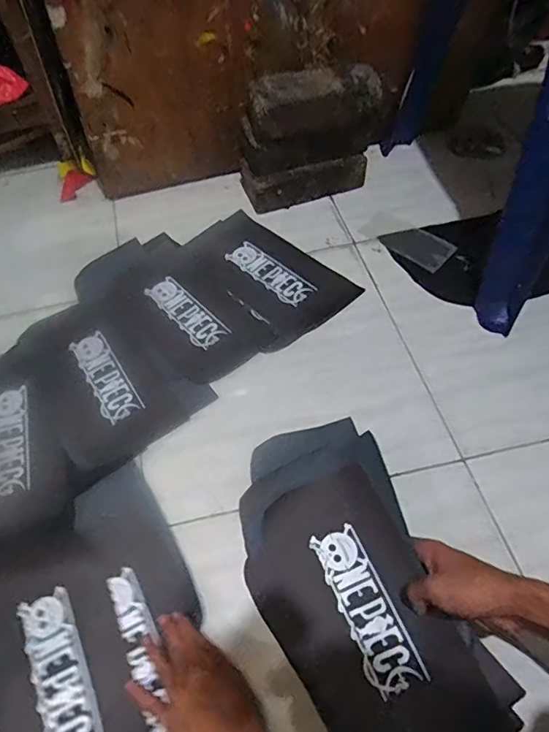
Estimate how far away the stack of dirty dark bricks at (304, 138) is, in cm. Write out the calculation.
Endpoints: (310, 68), (310, 201)
Actual size ≈ 23.4 cm
Apparent size = 201 − 68 = 133 px
Focal length ≈ 490 px
Distance from the camera = focal length × actual size / apparent size = 490 × 23.4 / 133 = 86.2 cm
